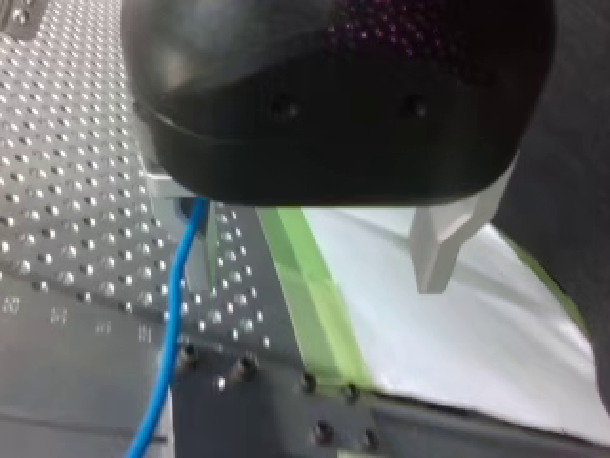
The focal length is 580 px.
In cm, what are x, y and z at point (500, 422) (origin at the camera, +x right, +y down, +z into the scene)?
(13.3, 13.2, 40.1)

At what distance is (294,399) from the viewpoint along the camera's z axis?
0.960 feet

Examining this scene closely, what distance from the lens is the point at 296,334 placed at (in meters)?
0.338

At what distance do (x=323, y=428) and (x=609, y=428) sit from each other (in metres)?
0.328

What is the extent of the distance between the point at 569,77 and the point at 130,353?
0.681 m

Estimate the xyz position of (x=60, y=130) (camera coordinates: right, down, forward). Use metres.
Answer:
(-0.158, -0.064, 0.370)

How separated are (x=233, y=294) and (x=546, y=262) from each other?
1.835 feet

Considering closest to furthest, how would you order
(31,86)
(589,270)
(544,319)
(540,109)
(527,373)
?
1. (31,86)
2. (527,373)
3. (544,319)
4. (589,270)
5. (540,109)

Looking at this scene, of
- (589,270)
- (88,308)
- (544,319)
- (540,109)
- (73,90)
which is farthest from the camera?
(540,109)

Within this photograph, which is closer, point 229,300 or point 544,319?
point 229,300

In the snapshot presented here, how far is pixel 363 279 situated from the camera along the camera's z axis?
445 mm

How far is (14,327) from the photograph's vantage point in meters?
0.233

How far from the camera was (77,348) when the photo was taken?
9.56 inches

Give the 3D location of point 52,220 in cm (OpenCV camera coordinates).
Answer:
(-13.2, -0.5, 29.8)

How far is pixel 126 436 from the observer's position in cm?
22.3

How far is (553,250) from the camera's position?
2.498 feet

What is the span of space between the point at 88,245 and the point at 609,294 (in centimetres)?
58.2

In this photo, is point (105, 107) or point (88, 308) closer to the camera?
point (88, 308)

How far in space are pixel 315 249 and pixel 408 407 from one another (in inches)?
5.44

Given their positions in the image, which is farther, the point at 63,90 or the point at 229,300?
the point at 63,90

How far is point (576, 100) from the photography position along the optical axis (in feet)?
2.438

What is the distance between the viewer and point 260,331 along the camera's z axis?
1.056 ft

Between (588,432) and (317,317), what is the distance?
25.6cm
